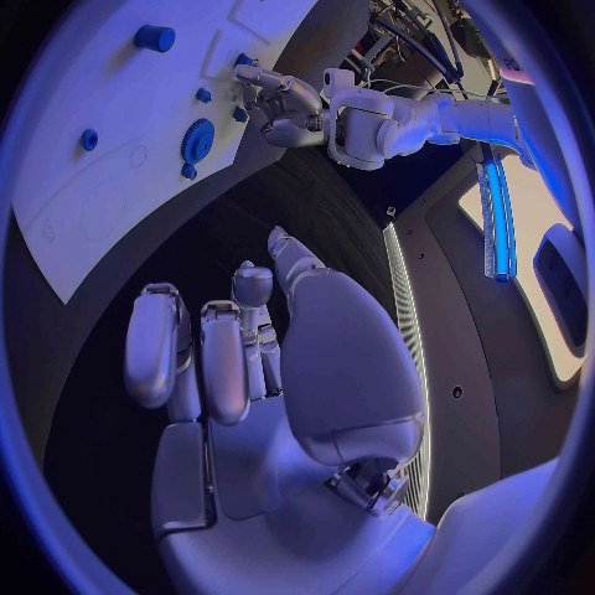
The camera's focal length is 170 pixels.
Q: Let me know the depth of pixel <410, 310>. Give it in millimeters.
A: 1522 millimeters
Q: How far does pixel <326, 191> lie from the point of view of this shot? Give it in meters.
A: 1.680 meters
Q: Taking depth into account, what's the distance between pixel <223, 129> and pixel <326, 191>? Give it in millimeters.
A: 1686 millimeters
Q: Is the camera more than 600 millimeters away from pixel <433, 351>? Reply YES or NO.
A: YES
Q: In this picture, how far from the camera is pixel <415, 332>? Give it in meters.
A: 1.348 meters
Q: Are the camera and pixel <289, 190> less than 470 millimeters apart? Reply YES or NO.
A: NO
